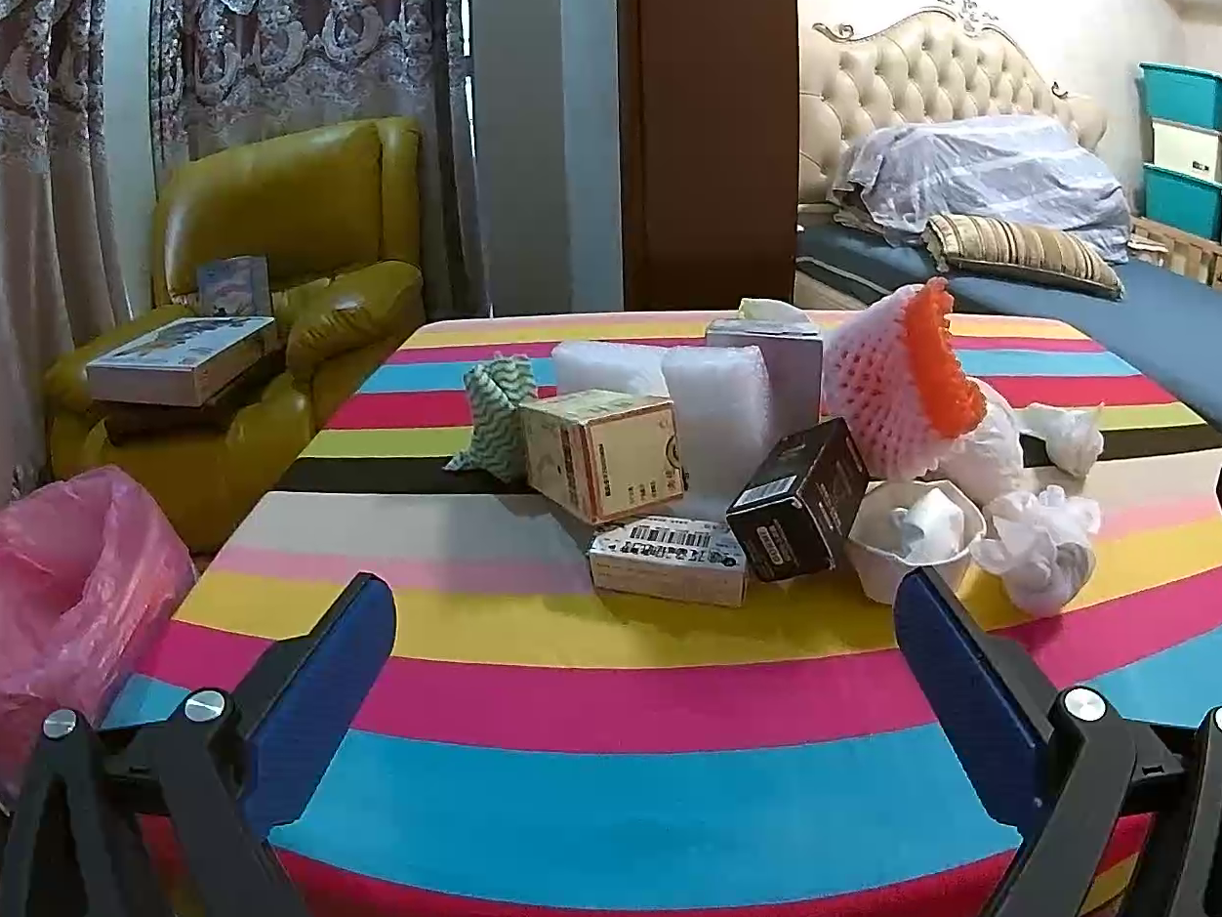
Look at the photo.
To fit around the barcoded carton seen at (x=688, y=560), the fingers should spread 1.5 inches.
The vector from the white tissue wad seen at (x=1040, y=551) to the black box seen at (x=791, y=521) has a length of 4.7 inches.
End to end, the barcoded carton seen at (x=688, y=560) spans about 2.8 inches.
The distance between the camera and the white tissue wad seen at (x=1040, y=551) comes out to 8.7 inches.
